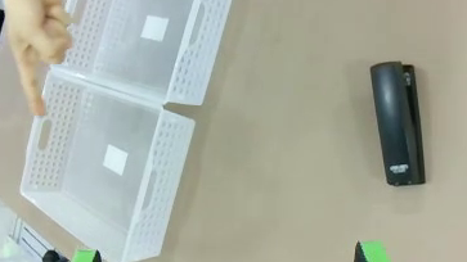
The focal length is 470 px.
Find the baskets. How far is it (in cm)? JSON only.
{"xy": [147, 194], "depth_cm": 56.2}
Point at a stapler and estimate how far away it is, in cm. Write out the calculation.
Pixel: (398, 122)
Edge pixels: (391, 62), (405, 185)
Size in pixels = √((405 − 391)² + (185 − 62)²) = 124 px
True size ≈ 11.3 cm
Distance = focal length × true size / size in pixels = 470 × 11.3 / 124 = 42.8 cm
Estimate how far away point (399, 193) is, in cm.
43.6
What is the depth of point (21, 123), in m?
0.91
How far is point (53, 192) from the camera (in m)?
0.76
